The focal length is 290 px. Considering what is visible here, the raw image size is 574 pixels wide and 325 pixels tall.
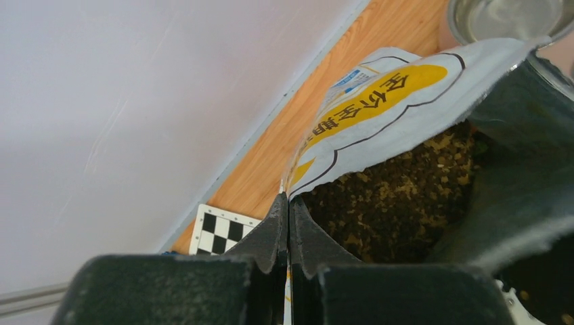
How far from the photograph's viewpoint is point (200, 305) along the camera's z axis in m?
0.031

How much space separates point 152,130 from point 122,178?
10.5 cm

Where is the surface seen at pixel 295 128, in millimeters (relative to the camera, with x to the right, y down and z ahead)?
(6, -64, 516)

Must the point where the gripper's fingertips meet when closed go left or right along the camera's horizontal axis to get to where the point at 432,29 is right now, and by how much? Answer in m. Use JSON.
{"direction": "right", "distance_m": 0.201}

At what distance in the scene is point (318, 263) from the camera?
0.071 meters

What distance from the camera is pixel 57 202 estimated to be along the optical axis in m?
0.439

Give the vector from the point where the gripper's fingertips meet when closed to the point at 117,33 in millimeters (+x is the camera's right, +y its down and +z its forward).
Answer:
(-193, -164, 173)

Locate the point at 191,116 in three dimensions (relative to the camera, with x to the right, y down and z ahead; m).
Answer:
(-0.159, -0.078, 0.464)

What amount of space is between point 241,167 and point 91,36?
1.054 ft

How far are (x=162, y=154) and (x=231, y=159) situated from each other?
14.1cm

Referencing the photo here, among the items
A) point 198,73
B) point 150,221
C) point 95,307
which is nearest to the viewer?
point 95,307

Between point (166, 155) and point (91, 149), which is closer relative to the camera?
point (91, 149)

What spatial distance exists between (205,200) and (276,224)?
551mm

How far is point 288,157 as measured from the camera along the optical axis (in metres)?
0.517

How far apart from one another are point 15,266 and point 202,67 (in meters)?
0.459

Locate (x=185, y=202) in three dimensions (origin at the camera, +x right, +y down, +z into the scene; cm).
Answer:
(-22.5, 7.8, 61.8)

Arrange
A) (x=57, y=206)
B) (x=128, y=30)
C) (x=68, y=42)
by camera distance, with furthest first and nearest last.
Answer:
(x=57, y=206) → (x=128, y=30) → (x=68, y=42)

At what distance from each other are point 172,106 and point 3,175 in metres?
0.223

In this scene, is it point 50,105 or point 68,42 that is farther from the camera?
point 50,105

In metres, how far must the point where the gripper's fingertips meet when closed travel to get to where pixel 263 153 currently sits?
0.404

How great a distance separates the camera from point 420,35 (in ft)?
1.375

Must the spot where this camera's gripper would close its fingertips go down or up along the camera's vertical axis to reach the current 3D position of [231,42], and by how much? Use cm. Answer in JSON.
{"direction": "up", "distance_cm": 19.0}

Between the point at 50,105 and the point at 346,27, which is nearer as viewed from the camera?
the point at 50,105

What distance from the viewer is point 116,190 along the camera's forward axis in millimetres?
488

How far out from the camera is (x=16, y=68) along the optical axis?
0.296m

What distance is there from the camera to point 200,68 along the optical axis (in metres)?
0.412

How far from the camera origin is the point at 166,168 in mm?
517
